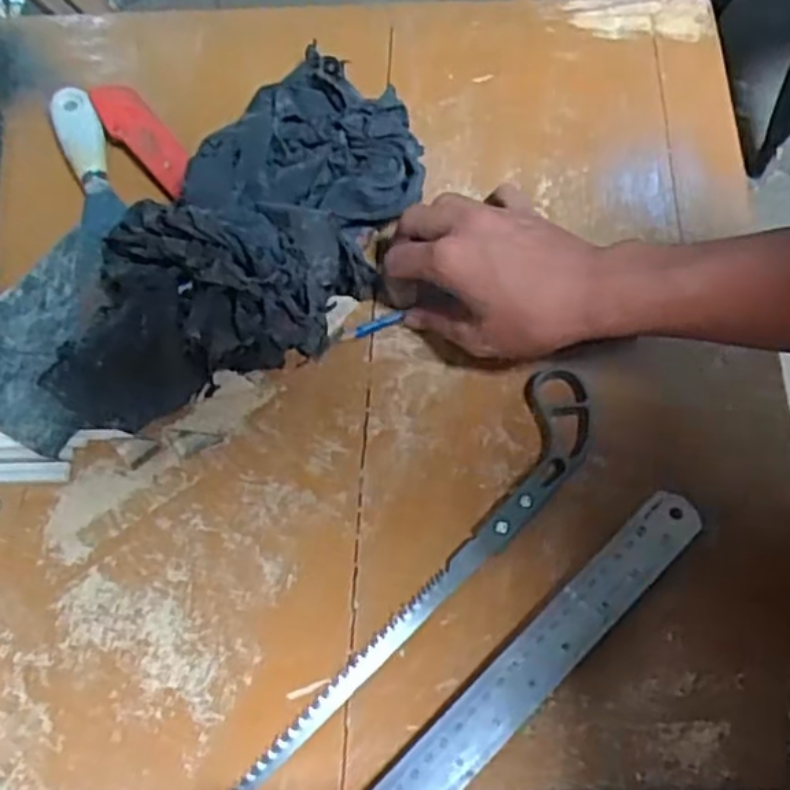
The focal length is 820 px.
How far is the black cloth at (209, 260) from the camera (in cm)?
50.9
